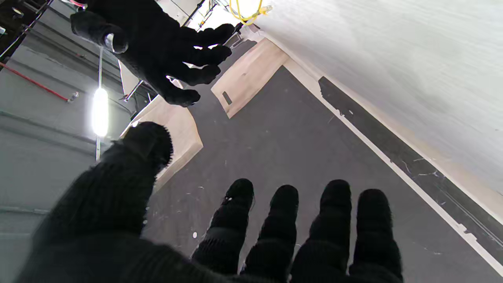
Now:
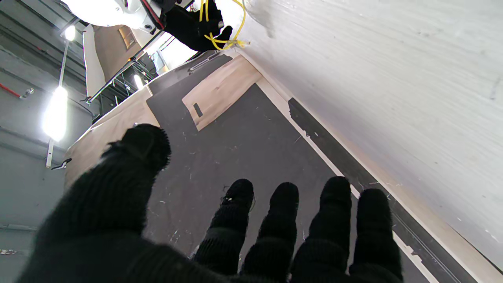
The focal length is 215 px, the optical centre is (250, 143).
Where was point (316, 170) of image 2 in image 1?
[352, 150]
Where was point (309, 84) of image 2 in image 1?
[343, 58]
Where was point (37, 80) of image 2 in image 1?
[80, 84]
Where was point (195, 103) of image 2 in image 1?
[223, 92]
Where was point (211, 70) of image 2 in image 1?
[236, 57]
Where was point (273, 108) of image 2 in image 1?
[303, 89]
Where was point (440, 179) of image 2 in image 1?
[501, 148]
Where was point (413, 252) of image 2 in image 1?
[466, 230]
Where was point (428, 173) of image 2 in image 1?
[486, 142]
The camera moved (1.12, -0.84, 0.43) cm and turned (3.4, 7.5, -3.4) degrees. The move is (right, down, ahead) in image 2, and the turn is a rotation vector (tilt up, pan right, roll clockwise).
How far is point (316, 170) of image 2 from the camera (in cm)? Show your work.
Match in image 1: (352, 150)
Lens distortion: small
Corrected for the turn = (352, 150) rotated by (-3.4, -7.5, 3.4) degrees = (319, 167)
Disparity in x = 319 - 316 = 3 px, too small to triangulate
Depth by eye ≈ 55.6 cm
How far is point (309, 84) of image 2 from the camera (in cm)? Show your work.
Match in image 1: (343, 58)
Lens distortion: small
Corrected for the turn = (343, 58) rotated by (-3.4, -7.5, 3.4) degrees = (314, 80)
Disparity in x = 314 - 309 = 5 px, too small to triangulate
Depth by eye ≈ 41.1 cm
